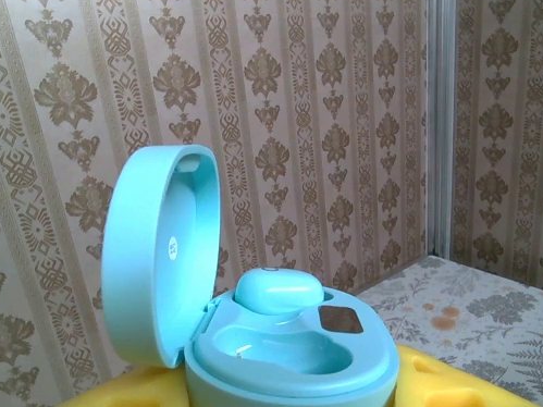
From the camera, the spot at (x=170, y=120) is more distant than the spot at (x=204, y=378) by 524 millimeters.
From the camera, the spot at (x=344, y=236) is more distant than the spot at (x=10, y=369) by 302 millimeters.
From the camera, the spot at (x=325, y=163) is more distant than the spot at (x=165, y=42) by 201 millimeters.
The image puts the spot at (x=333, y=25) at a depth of 721 millimeters.
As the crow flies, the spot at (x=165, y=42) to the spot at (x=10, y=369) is 462 millimeters.
